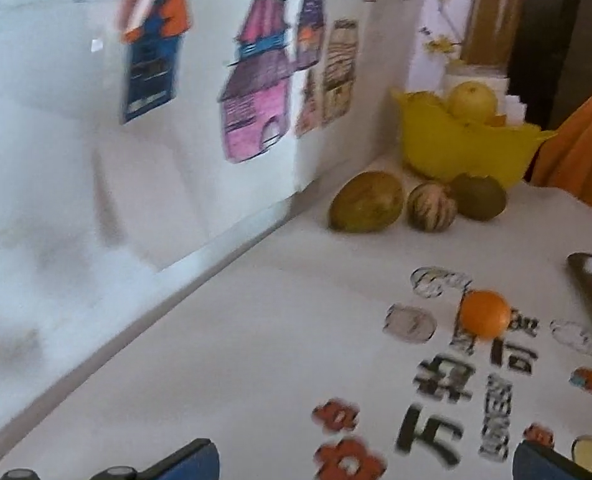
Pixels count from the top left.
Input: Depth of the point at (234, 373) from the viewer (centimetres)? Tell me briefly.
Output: The estimated depth of the point at (234, 373) from the camera is 22.5 centimetres.
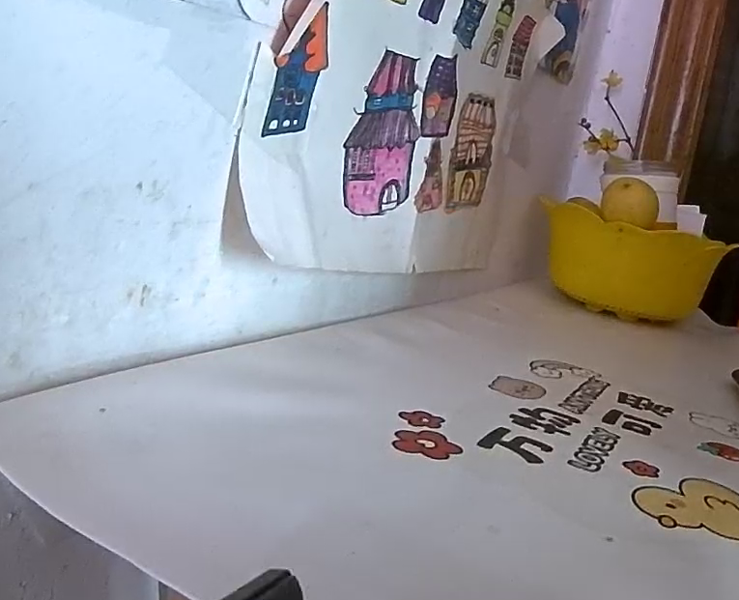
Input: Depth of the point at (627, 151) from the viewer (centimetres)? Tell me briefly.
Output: The estimated depth of the point at (627, 151) from the camera is 74.4 centimetres.
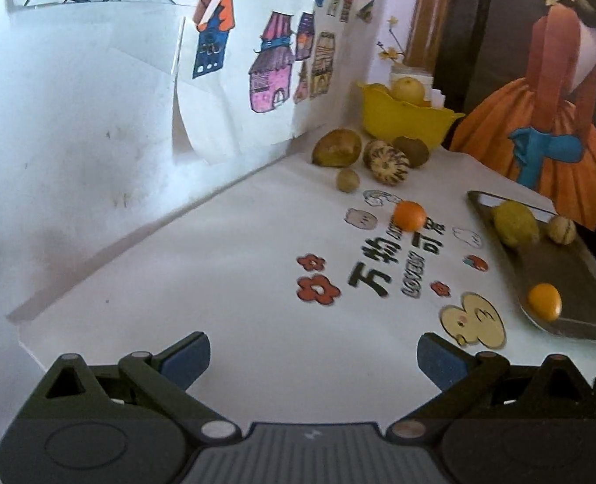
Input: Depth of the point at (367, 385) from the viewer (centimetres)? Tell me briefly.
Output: The estimated depth of the point at (367, 385) from the camera is 16.3 centimetres.
